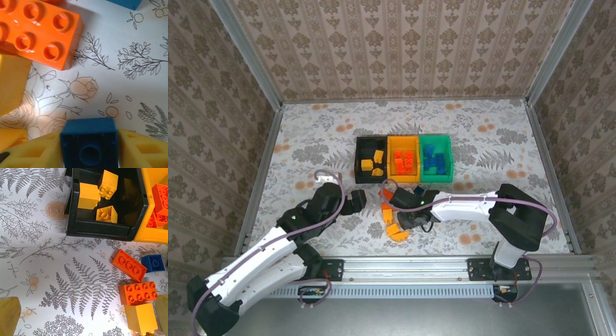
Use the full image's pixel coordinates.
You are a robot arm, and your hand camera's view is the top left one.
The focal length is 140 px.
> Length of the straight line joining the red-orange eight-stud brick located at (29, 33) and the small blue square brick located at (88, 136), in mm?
They're about 65 millimetres apart.
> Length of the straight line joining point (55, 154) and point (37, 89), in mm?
They're about 48 millimetres apart.
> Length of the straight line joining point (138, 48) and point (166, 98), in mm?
They're about 38 millimetres apart.
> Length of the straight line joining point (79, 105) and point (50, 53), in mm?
They're about 42 millimetres apart.
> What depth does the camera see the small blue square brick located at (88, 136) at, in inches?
It's 3.0 inches away.
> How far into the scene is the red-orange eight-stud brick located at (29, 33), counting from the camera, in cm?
That's 7.5 centimetres.
